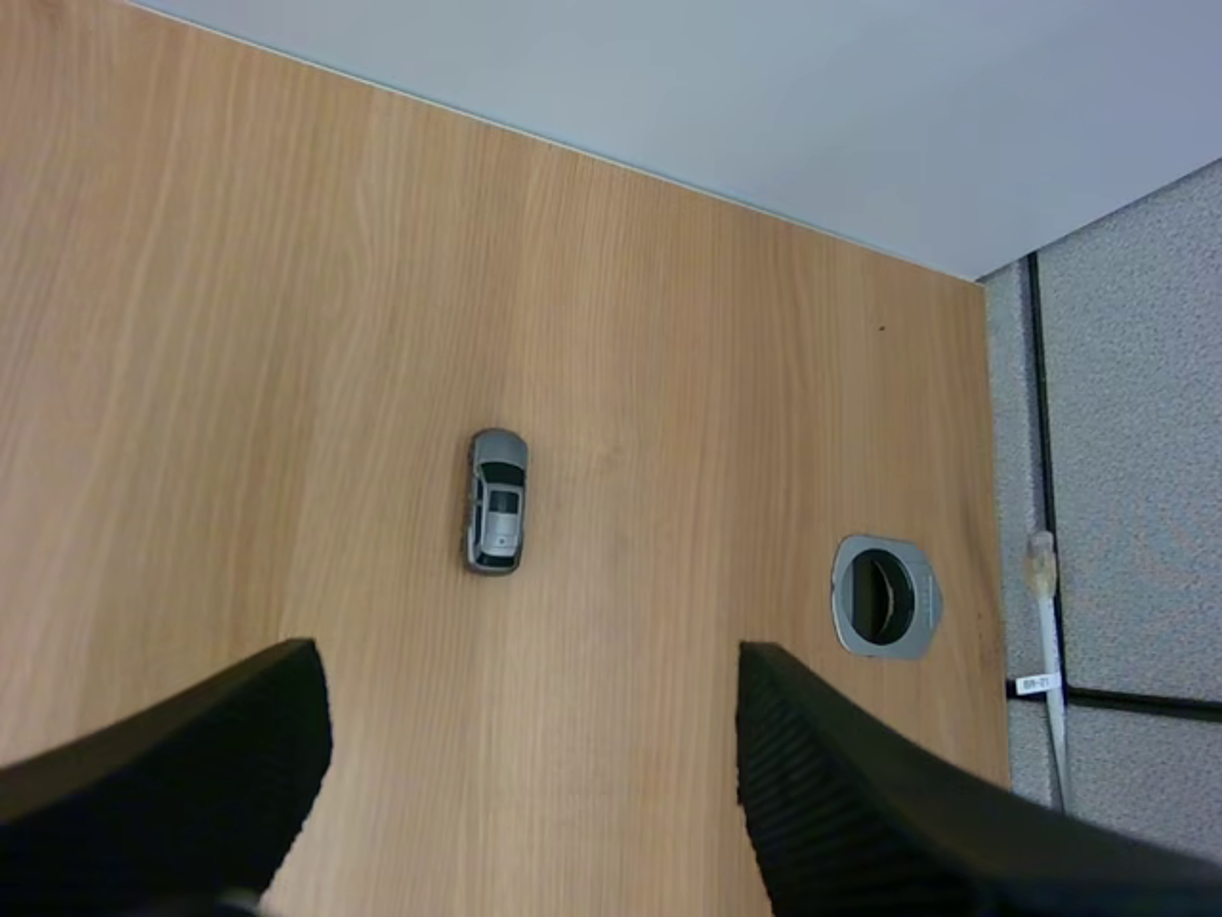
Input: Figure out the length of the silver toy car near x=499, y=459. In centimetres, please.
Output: approx. 6.7 centimetres
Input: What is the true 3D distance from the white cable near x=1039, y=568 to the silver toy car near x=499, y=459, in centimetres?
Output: approx. 29.4 centimetres
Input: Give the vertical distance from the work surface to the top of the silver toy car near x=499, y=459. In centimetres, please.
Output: approx. 2.2 centimetres
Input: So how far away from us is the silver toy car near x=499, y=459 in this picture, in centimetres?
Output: approx. 33.9 centimetres
